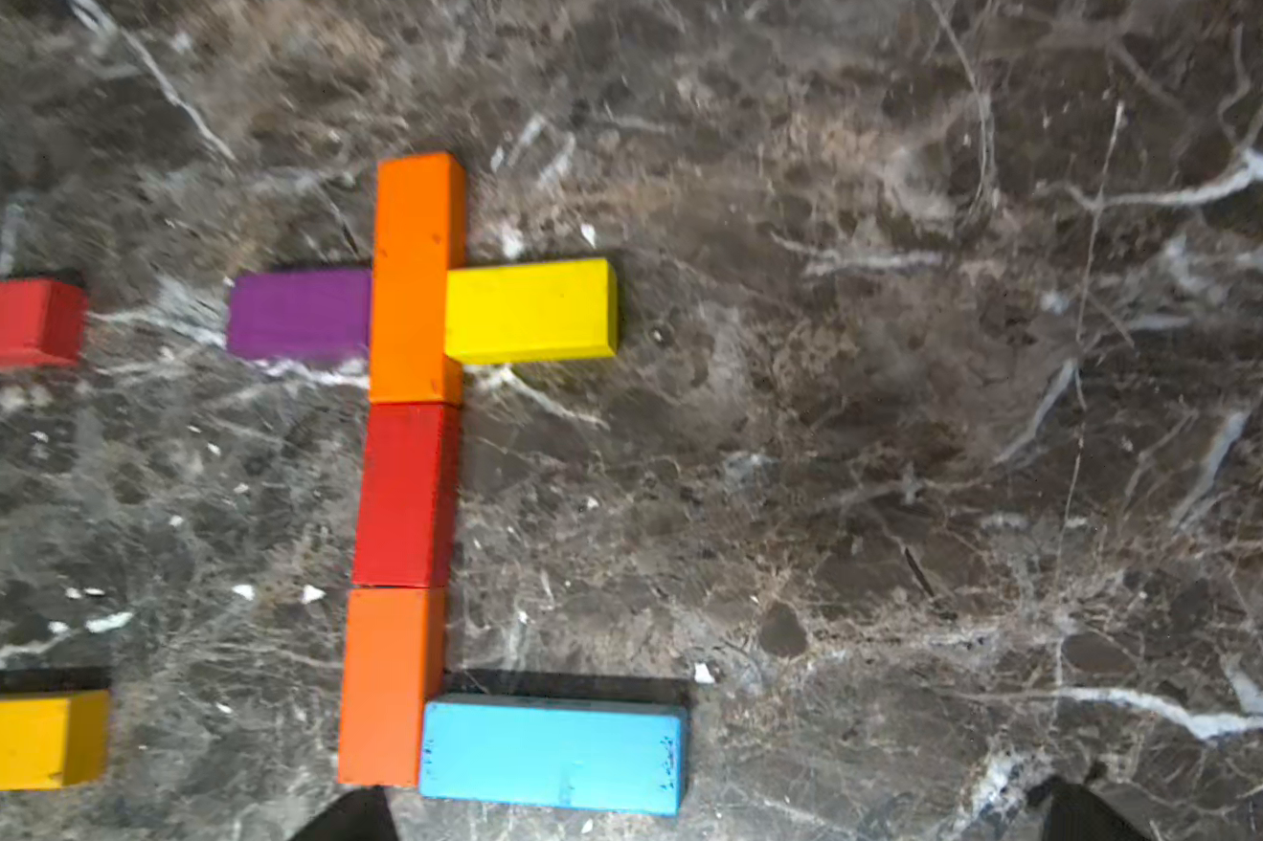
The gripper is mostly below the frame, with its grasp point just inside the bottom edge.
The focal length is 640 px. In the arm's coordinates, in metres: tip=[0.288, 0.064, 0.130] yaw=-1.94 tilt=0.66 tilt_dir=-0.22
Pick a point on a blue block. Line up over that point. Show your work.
Blue block: at (550, 755)
Spot straight below the gripper: (750, 689)
Error right in the image ≈ -0.064 m
Error up in the image ≈ -0.018 m
Image right, in the arm's axes = (cos(yaw), sin(yaw)) = (cos(-1.94), sin(-1.94)) = (-0.361, -0.933)
Image up, in the arm's axes = (-sin(yaw), cos(yaw)) = (0.933, -0.361)
Move = error right × image right + error up × image up = -0.064 × (-0.361, -0.933) + (-0.018) × (0.933, -0.361) = (0.006, 0.066) m
New position = tip + move = (0.288, 0.064) + (0.006, 0.066) = (0.294, 0.130) m
Length of the move = √(0.006² + 0.066²) = 0.066 m
Lined up before the move (within 0.02 m)? 0.066 ≥ 0.02, so no
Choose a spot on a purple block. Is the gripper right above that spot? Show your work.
Purple block: at (299, 313)
Spot straight below the gripper: (750, 689)
Error right in the image ≈ -0.166 m
Error up in the image ≈ 0.125 m
Image right, in the arm's axes = (cos(yaw), sin(yaw)) = (cos(-1.94), sin(-1.94)) = (-0.361, -0.933)
Image up, in the arm's axes = (-sin(yaw), cos(yaw)) = (0.933, -0.361)
Move = error right × image right + error up × image up = -0.166 × (-0.361, -0.933) + 0.125 × (0.933, -0.361) = (0.177, 0.110) m
New position = tip + move = (0.288, 0.064) + (0.177, 0.110) = (0.465, 0.174) m
Length of the move = √(0.177² + 0.110²) = 0.208 m
Lined up (within 0.02 m)? 0.208 ≥ 0.02, so no
